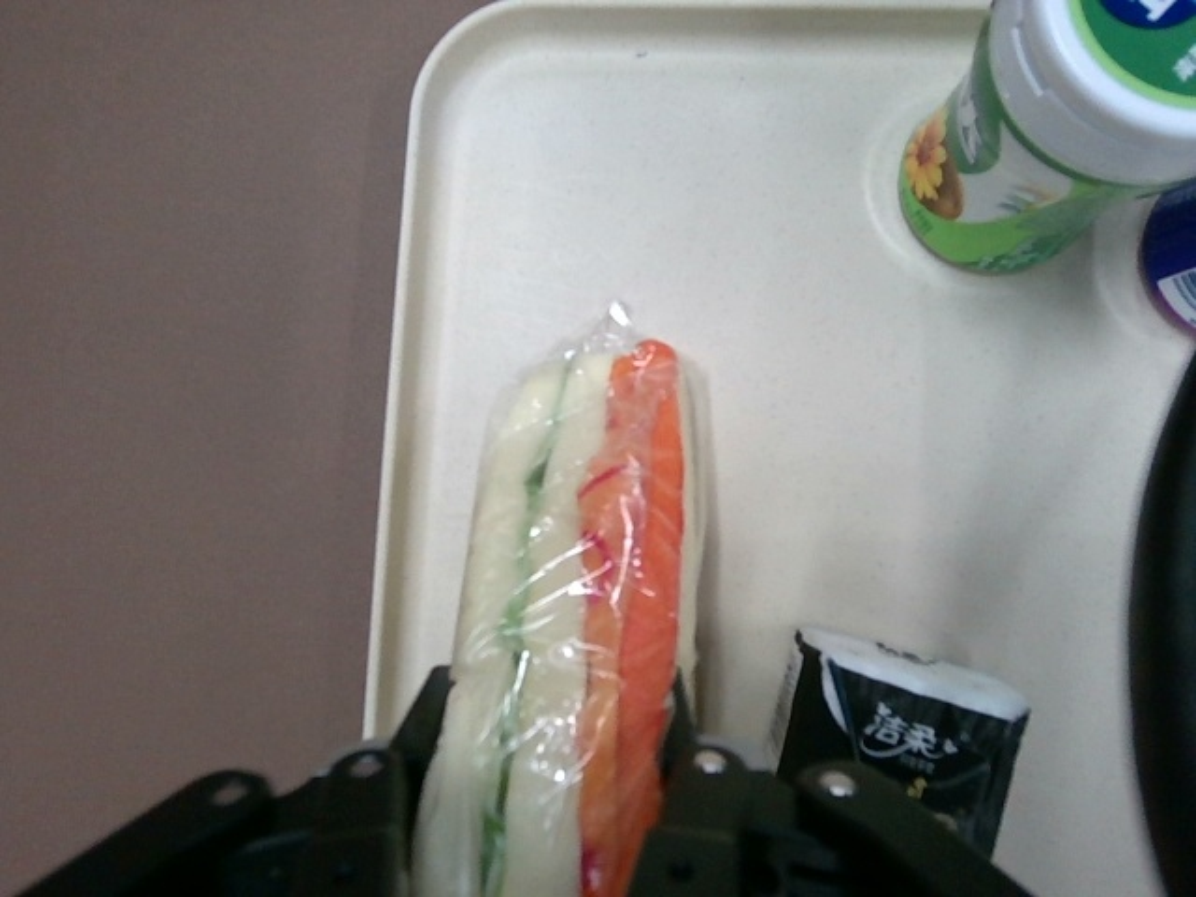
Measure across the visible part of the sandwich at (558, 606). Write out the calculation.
Physical span ≈ 4.8 cm
Opposite edges: (461, 590), (691, 630)
Span in pixels = sqrt((691 - 461)^2 + (630 - 590)^2) = 233 px
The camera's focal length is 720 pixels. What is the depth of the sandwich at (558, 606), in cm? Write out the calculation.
Distance = focal length * physical span / span in pixels = 720 * 4.8 / 233 = 14.8 cm
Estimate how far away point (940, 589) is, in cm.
19.2
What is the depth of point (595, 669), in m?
0.132
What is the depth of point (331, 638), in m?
0.212
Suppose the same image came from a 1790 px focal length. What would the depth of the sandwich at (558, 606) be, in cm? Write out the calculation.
Distance = focal length * physical span / span in pixels = 1790 * 4.8 / 233 = 36.9 cm
